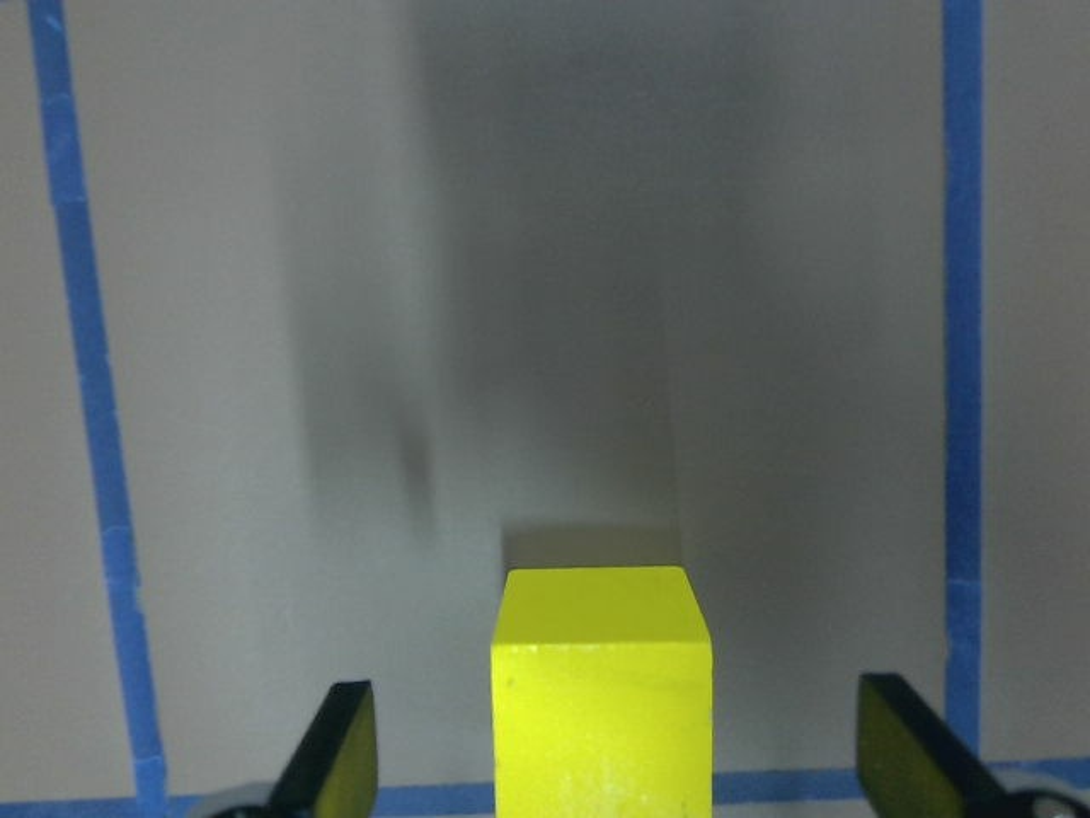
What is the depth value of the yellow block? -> Approximately 0.186 meters
